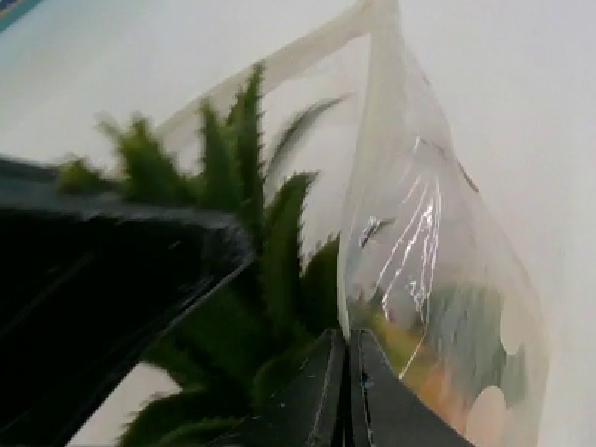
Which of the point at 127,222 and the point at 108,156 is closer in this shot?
the point at 127,222

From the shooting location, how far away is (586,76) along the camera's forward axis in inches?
16.20

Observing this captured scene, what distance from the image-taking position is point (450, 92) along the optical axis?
0.41m

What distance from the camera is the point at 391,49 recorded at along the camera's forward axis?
0.41m

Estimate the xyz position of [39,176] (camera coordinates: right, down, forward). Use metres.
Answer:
(-0.044, -0.008, 0.104)

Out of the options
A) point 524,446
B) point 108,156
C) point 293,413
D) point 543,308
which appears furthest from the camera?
point 108,156

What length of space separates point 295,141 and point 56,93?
0.16 metres

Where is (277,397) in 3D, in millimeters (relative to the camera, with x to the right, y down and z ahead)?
(-3, 29, 97)

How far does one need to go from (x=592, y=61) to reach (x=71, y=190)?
41.9 centimetres

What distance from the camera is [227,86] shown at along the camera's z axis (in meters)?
0.39

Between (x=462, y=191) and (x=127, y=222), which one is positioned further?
(x=462, y=191)

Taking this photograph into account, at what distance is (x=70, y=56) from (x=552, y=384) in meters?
0.38

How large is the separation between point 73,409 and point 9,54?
36.2 centimetres

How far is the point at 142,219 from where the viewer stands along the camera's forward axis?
110mm

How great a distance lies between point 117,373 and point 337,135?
0.988 feet

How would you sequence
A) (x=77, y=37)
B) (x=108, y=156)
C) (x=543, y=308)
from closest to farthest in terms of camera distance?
(x=543, y=308) → (x=108, y=156) → (x=77, y=37)

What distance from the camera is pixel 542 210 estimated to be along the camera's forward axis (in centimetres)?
38.0

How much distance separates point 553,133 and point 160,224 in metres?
0.36

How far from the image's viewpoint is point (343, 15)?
16.33 inches

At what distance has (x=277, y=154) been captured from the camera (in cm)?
39.1

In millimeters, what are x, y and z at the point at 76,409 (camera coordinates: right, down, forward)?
(-40, 34, 108)

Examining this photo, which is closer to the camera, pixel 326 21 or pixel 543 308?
pixel 543 308

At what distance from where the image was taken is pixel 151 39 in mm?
412
